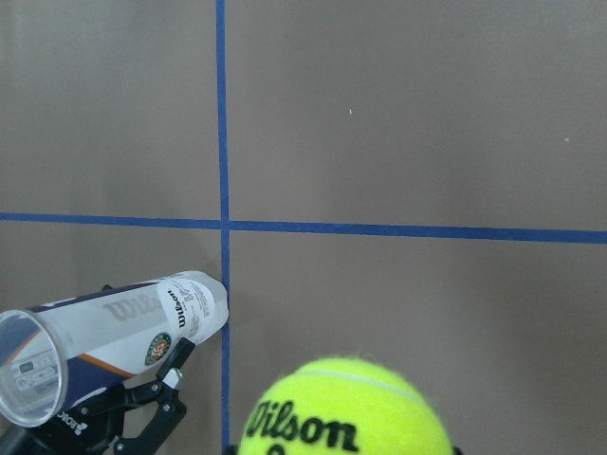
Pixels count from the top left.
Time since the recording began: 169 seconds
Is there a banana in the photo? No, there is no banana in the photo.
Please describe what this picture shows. A yellow-green Wilson tennis ball is at the bottom, and a Wilson tube lies at the left by a black gripper, over a grey surface with crossing blue lines.
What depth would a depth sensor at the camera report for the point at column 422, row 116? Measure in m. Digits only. 0.392
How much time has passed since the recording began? 169 seconds have passed since the recording began.
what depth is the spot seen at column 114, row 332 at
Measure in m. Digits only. 0.335
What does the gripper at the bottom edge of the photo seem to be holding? It seems to be holding a bright yellow-green tennis ball.
